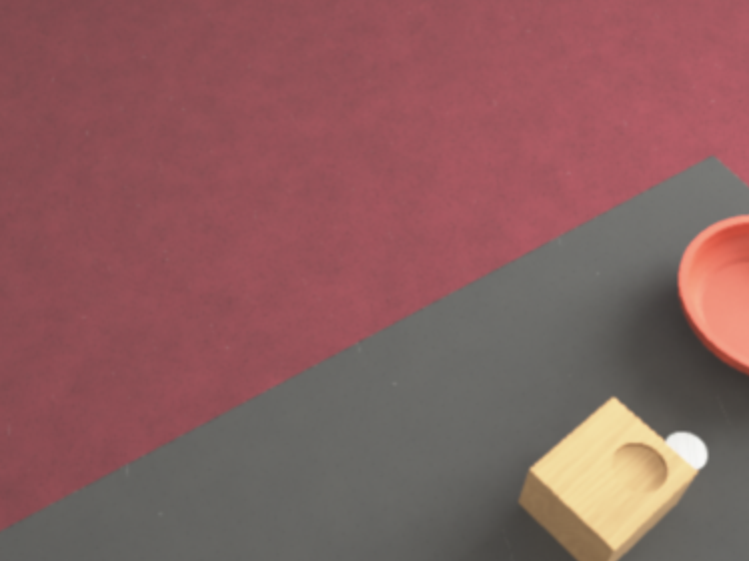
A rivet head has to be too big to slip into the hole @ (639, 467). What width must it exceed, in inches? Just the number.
1.1
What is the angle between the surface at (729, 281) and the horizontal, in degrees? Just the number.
0
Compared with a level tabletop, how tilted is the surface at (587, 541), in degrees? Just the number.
89
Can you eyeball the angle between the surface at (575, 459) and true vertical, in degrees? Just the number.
90
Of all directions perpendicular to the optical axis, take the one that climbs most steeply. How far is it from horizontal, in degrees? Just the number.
36
